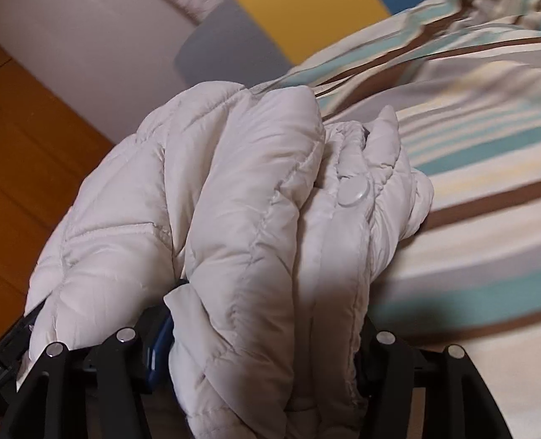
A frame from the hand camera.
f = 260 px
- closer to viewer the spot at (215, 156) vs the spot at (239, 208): the spot at (239, 208)
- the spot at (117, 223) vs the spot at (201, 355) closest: the spot at (201, 355)
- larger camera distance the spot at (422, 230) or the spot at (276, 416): the spot at (422, 230)
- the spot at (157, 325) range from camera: 7.9 cm
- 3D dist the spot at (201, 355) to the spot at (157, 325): 2.3 cm
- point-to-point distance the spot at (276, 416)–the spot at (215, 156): 10.3 cm
